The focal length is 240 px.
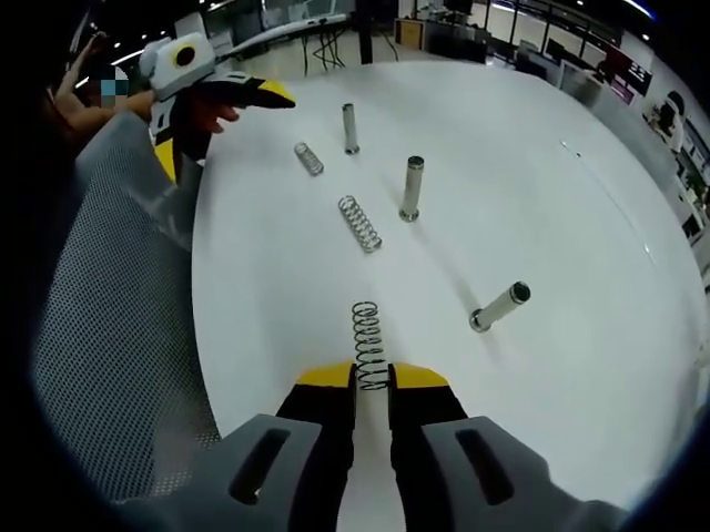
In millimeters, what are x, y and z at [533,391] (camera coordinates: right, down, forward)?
(123, 94, 117)

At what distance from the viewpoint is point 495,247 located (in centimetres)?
17.6

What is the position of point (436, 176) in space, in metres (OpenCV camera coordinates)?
(0.074, -0.087, 0.220)

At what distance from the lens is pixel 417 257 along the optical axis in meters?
0.176

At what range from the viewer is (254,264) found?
0.600ft

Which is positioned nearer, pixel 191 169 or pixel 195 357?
pixel 195 357

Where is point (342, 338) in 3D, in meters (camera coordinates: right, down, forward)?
(-0.014, 0.051, 0.151)

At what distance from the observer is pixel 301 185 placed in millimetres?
224

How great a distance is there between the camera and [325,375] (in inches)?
3.73

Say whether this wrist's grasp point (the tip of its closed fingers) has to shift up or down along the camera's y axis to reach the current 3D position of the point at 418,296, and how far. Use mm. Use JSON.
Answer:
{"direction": "up", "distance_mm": 38}

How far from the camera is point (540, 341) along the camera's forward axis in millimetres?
135

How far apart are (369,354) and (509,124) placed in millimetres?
409

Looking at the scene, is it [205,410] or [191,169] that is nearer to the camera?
[205,410]

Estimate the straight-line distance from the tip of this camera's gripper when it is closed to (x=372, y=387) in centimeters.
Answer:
2.1

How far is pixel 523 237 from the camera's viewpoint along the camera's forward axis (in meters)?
0.180

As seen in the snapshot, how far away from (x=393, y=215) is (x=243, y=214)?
148mm

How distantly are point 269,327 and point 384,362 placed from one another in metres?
0.085

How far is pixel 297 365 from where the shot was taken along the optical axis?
14.3 cm

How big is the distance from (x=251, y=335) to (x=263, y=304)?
0.085 ft

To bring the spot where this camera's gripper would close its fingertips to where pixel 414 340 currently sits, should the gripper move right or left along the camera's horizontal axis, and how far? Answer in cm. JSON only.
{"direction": "right", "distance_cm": 3.0}

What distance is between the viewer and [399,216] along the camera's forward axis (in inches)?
7.70

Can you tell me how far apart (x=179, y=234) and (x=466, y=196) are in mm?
337

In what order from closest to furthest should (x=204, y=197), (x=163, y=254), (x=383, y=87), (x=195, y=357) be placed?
(x=195, y=357) < (x=163, y=254) < (x=204, y=197) < (x=383, y=87)

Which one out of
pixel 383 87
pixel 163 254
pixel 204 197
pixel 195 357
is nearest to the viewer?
pixel 195 357

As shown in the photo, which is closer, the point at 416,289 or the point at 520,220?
the point at 416,289

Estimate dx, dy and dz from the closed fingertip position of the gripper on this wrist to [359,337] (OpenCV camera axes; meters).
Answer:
(-0.006, -0.012, 0.024)

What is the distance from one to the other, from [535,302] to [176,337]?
319 mm
